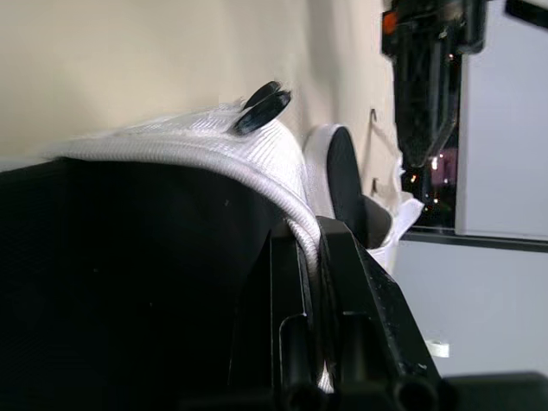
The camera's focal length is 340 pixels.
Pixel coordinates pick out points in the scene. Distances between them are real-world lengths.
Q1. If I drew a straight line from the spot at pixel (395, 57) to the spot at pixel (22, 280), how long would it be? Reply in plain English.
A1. 20.0 cm or so.

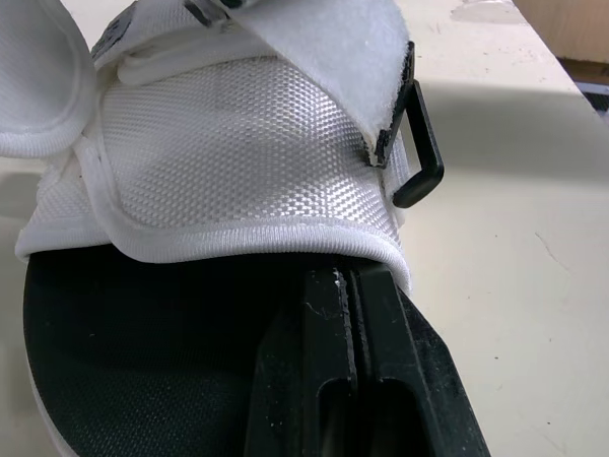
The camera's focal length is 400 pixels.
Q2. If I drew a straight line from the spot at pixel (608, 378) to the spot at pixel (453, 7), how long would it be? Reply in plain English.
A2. 32.3 cm or so.

